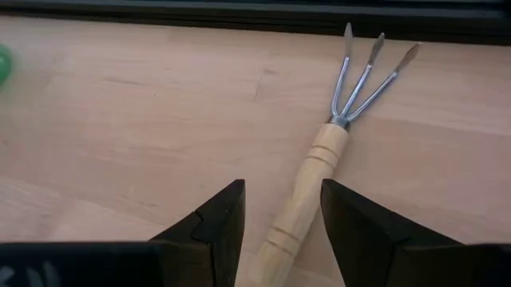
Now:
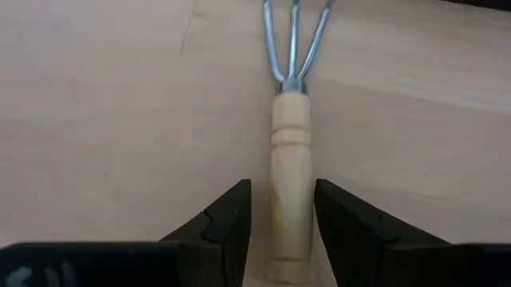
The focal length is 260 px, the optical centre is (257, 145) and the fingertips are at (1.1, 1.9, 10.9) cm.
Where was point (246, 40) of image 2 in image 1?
[313, 89]
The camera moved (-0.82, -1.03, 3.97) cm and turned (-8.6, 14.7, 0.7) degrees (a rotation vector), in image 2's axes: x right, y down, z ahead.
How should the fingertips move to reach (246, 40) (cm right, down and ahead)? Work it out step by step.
Match in image 1: (313, 89)
Lens distortion: small, but the shift is too small to rely on once the turn is undone
Estimated depth ≈ 13.3 cm
Right of the camera = (x − centre x) × depth ÷ focal length = (246 − 257) × 13.3 ÷ 260 = -0.6 cm
Down from the camera = (y − centre y) × depth ÷ focal length = (40 − 145) × 13.3 ÷ 260 = -5.4 cm
Offset = (right, down, depth) − fingertips = (-0.6, -5.4, 13.3) − (1.1, 1.9, 10.9) = (-1.7, -7.3, 2.4) cm
Would the fingertips close on that exact spot? no
